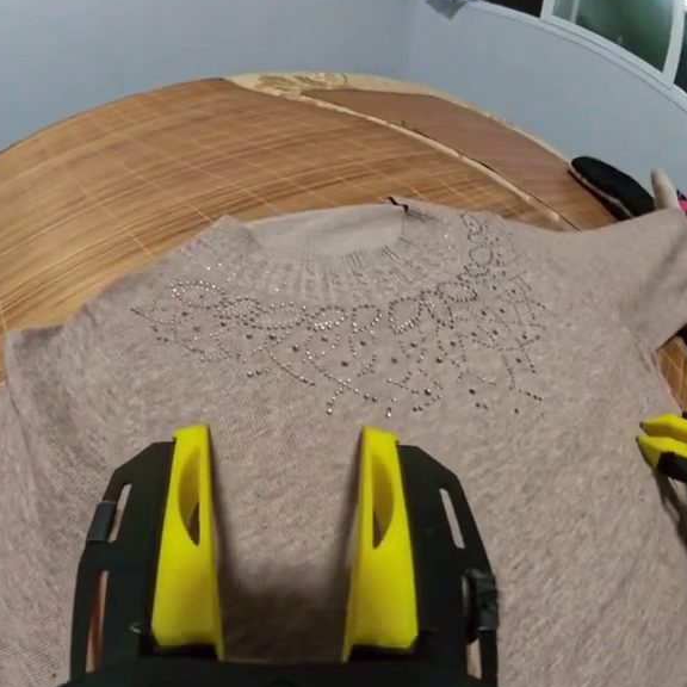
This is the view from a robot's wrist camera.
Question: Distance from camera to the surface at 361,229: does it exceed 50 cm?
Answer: no

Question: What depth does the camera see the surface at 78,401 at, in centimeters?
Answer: 18.1 cm

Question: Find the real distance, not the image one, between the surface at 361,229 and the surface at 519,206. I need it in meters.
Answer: 0.348 m

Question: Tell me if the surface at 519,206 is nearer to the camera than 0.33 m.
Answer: no

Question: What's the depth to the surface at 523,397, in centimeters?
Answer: 25.5 cm

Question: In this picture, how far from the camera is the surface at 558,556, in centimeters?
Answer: 17.9 cm

